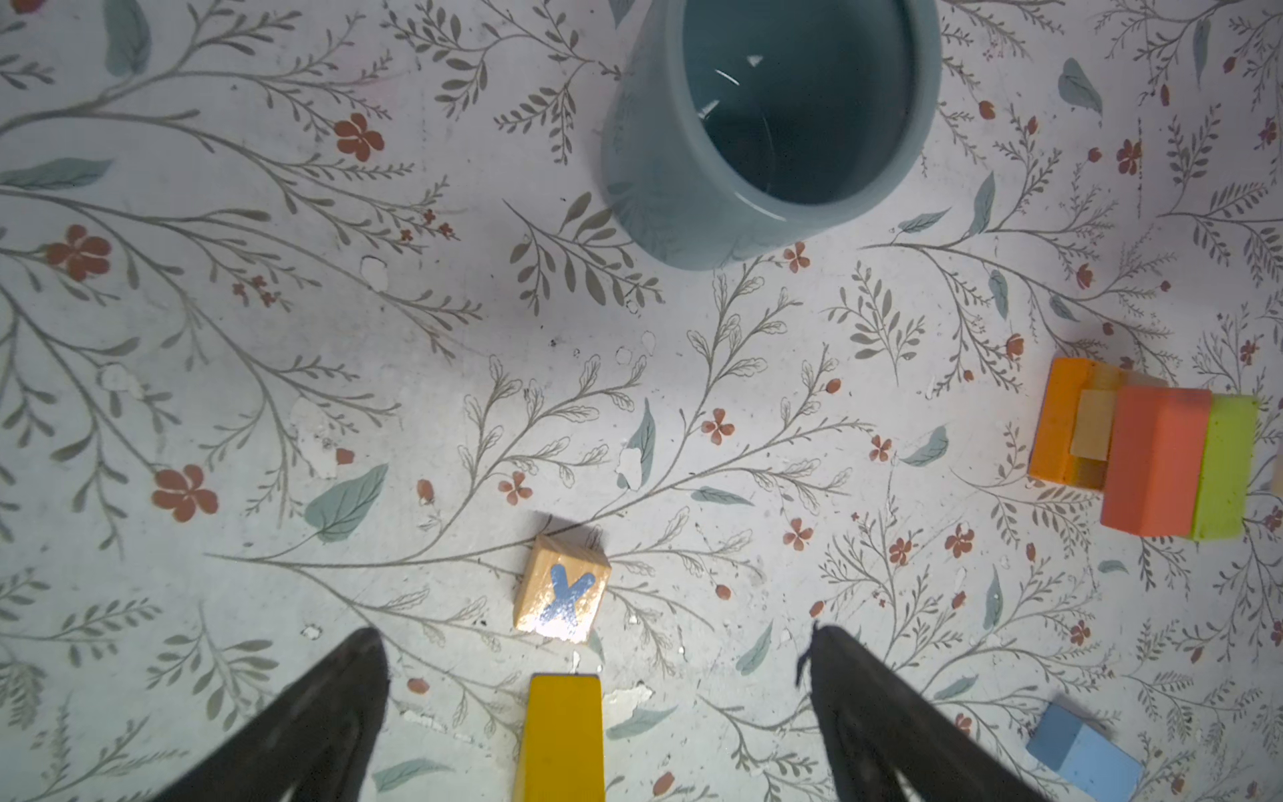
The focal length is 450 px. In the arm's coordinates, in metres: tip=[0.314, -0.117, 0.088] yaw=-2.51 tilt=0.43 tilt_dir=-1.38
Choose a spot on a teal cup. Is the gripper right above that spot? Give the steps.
Teal cup: pixel (768, 123)
Spot straight below the gripper: (556, 515)
Offset right in the picture ≈ 0.080 m
Offset up in the picture ≈ 0.142 m
Picture right, in the arm's axes = (cos(yaw), sin(yaw)) = (cos(-2.51), sin(-2.51)) = (-0.807, -0.590)
Picture up, in the arm's axes = (-sin(yaw), cos(yaw)) = (0.590, -0.807)
Move = offset right × picture right + offset up × picture up = 0.080 × (-0.807, -0.590) + 0.142 × (0.590, -0.807) = (0.019, -0.162) m
Goal = tip + move = (0.314, -0.117) + (0.019, -0.162) = (0.333, -0.279) m
Distance to move = √(0.019² + (-0.162)²) = 0.163 m
Lined up (within 0.02 m)? 0.163 ≥ 0.02, so no
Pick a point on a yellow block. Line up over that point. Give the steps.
Yellow block: pixel (563, 761)
Spot straight below the gripper: (556, 515)
Offset right in the picture ≈ 0.000 m
Offset up in the picture ≈ -0.083 m
Picture right, in the arm's axes = (cos(yaw), sin(yaw)) = (cos(-2.51), sin(-2.51)) = (-0.807, -0.590)
Picture up, in the arm's axes = (-sin(yaw), cos(yaw)) = (0.590, -0.807)
Move = offset right × picture right + offset up × picture up = 0.000 × (-0.807, -0.590) + (-0.083) × (0.590, -0.807) = (-0.049, 0.067) m
Goal = tip + move = (0.314, -0.117) + (-0.049, 0.067) = (0.265, -0.050) m
Distance to move = √((-0.049)² + 0.067²) = 0.083 m
Lined up before moving (within 0.02 m)? 0.083 ≥ 0.02, so no
